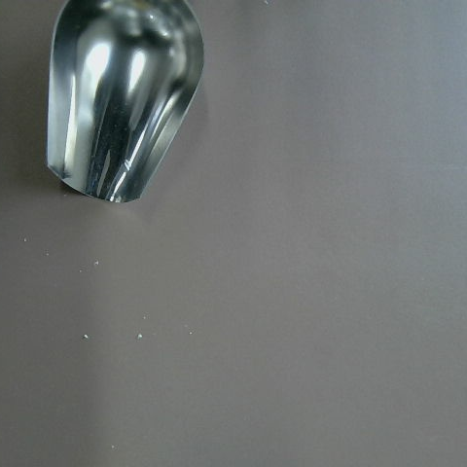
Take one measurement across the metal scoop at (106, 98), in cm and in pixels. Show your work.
Physical span ≈ 9.3 cm
Endpoints: (47, 96), (191, 103)
Apparent span = √((191 − 47)² + (103 − 96)²) = 144 px
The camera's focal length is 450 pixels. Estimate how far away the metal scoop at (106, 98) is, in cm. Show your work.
Distance from the camera = focal length × physical span / apparent span = 450 × 9.3 / 144 = 29.1 cm
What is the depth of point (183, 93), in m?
0.298
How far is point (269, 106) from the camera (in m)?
0.334
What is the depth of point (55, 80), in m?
0.290
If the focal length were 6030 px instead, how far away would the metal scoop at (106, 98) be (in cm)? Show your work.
Distance from the camera = focal length × physical span / apparent span = 6030 × 9.3 / 144 = 389.4 cm
